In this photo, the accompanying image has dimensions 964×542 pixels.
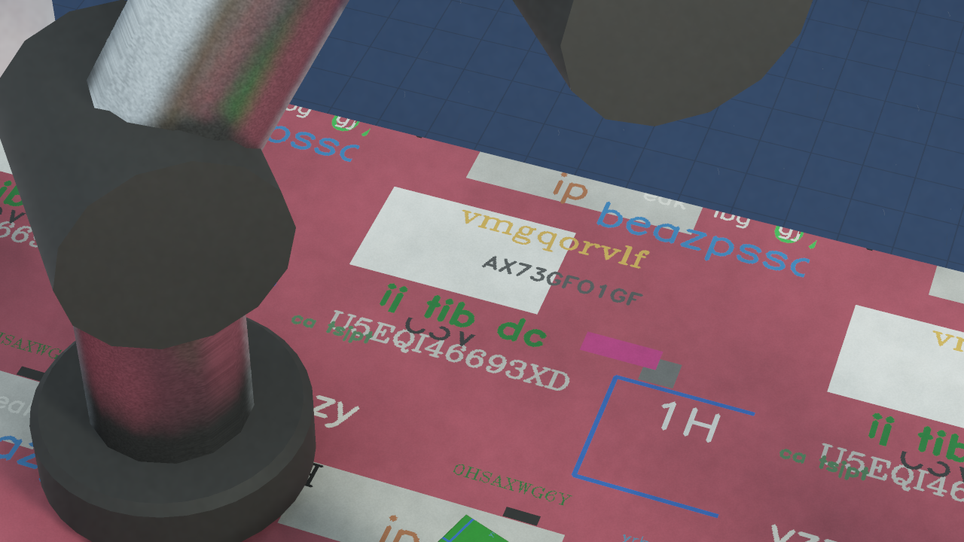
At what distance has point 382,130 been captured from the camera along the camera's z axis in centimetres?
107.6

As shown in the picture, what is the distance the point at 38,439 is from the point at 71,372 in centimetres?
3.8

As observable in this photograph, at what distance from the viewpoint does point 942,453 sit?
92.9 cm

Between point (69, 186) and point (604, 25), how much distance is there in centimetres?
21.0

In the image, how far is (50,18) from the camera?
3.676 ft

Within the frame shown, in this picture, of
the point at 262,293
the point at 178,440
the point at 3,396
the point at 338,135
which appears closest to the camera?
the point at 262,293

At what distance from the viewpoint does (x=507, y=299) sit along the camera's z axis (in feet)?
3.26

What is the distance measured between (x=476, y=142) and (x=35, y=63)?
4.006 ft

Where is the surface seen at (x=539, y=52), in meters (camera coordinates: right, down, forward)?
(0.057, -0.217, 2.104)

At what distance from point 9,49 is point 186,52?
14.59 inches

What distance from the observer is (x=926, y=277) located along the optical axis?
100.7cm

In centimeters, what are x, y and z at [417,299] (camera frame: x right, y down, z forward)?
(-3.0, 1.3, 99.1)

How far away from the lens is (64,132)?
76.8 cm

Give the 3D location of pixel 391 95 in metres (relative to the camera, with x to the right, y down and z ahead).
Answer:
(-0.088, -0.169, 2.053)

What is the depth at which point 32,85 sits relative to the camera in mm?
793

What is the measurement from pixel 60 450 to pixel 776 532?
0.988 feet

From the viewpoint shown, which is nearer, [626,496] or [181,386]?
[181,386]

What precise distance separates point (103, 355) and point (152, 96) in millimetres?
130

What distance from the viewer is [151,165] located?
744 mm

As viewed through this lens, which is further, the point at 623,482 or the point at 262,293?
the point at 623,482

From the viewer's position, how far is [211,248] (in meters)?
0.78

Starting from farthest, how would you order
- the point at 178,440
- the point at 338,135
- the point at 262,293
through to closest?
the point at 338,135 → the point at 178,440 → the point at 262,293

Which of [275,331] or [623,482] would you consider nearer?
[623,482]
